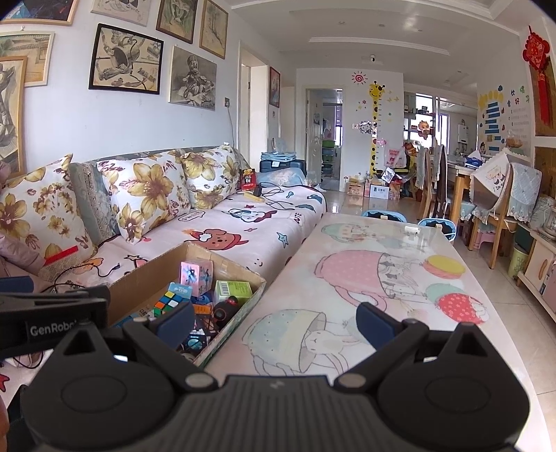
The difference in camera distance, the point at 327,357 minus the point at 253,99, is -7.8 feet.
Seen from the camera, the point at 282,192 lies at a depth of 5.9 feet.
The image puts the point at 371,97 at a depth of 11.2 feet.
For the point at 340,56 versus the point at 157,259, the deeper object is the point at 340,56.
